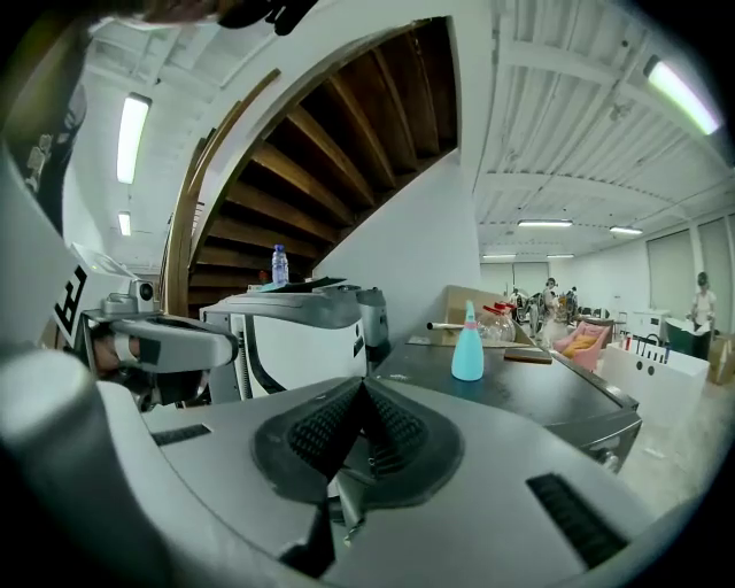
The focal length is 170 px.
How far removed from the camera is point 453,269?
5.159 ft

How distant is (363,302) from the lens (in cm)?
122.7

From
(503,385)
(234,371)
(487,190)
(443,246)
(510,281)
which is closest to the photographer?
(503,385)

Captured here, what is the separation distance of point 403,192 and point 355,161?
63.2 centimetres

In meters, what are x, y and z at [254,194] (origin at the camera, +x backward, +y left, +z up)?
(-0.934, 0.733, 0.636)

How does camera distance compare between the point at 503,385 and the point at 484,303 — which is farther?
the point at 484,303

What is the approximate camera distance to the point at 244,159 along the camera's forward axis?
64.7 cm

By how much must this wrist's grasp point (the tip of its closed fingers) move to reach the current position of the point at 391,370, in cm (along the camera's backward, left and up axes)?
(-37.2, -7.8, -17.6)

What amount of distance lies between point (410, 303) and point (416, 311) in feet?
0.32

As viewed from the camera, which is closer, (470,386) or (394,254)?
(470,386)

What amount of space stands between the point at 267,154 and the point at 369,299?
1145 millimetres

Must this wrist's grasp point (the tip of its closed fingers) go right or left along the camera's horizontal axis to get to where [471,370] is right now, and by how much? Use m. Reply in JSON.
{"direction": "right", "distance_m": 0.272}

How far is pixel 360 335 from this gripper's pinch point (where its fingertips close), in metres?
0.66

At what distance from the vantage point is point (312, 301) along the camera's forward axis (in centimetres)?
56.2

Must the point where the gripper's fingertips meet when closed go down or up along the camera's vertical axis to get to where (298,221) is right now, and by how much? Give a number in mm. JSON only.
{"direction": "up", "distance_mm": 640}

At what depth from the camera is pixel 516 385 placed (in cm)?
31.5

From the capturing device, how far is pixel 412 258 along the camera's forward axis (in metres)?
1.65

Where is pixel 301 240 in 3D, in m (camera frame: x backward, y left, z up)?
(-1.676, 0.665, 0.524)

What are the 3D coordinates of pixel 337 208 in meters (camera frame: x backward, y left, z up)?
(-1.484, 0.270, 0.761)

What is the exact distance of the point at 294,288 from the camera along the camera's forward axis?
63.2cm

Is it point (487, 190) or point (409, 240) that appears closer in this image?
point (409, 240)

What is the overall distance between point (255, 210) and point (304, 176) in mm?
422

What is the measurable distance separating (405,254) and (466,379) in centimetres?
142.0

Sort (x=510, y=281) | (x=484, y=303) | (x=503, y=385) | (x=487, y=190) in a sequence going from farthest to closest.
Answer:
1. (x=510, y=281)
2. (x=487, y=190)
3. (x=484, y=303)
4. (x=503, y=385)

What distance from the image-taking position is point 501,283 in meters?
4.82

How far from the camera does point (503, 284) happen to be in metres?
4.80

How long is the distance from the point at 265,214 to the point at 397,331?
1.52 meters
